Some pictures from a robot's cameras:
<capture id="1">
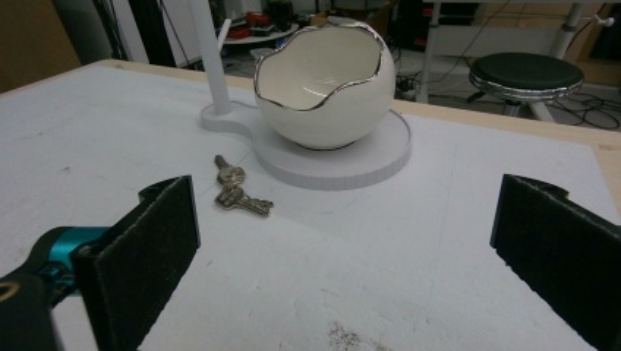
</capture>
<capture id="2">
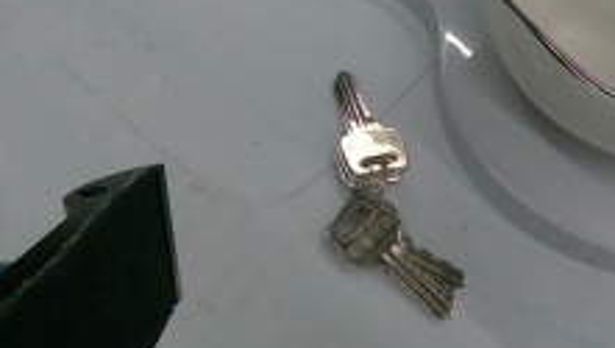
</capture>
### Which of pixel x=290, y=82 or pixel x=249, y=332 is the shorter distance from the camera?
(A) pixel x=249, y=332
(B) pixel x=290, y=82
A

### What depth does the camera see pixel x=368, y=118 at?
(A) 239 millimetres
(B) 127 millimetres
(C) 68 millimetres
A

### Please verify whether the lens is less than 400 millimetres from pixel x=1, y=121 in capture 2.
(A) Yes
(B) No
A

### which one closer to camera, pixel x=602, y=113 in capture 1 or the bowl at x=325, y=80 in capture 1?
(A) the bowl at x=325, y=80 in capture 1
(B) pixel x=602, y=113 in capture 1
A

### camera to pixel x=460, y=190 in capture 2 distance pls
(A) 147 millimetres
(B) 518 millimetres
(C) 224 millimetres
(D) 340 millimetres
C

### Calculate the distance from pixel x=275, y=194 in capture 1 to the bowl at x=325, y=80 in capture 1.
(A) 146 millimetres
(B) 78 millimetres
A

